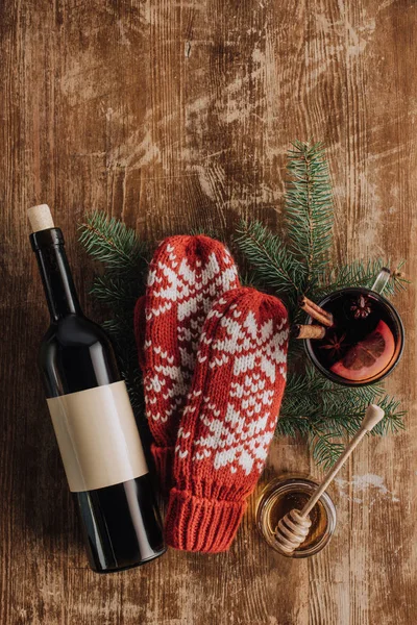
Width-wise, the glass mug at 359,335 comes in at 8 cm.
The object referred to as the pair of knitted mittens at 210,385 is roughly 27 cm long.
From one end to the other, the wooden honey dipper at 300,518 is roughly 15 cm.
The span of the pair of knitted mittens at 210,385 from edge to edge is 12 cm.
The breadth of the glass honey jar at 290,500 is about 7 cm.
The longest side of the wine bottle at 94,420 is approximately 30 cm.
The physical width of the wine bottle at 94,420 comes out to 6 cm.
